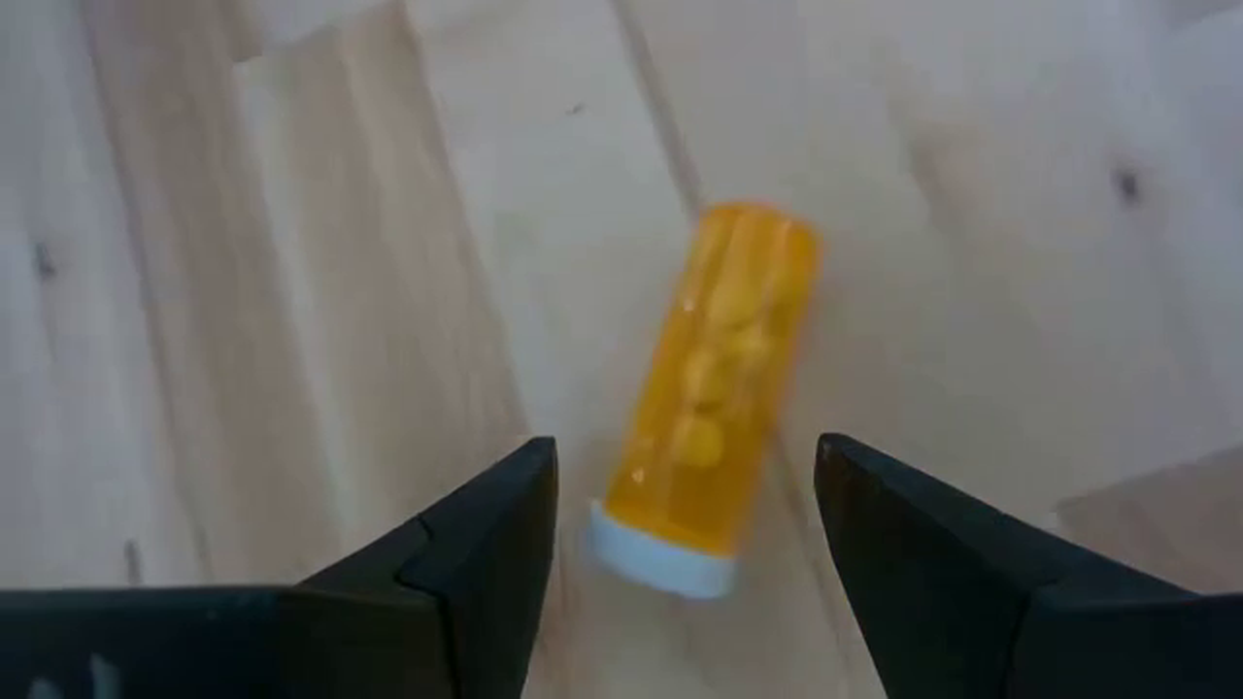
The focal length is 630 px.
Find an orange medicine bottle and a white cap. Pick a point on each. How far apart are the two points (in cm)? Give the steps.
Orange medicine bottle: at (709, 379), depth ≈ 11.0 cm
White cap: at (661, 554), depth ≈ 10.5 cm
Gap in the image plane ≈ 3.0 cm
Depth gap = 11.0 - 10.5 = 0.5 cm
Straight-line distance = √(gap in the image plane² + depth gap²) = √(3.0² + 0.5²) = 3.0 cm
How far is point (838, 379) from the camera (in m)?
0.116
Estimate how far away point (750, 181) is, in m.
0.122
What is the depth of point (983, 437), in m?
0.111
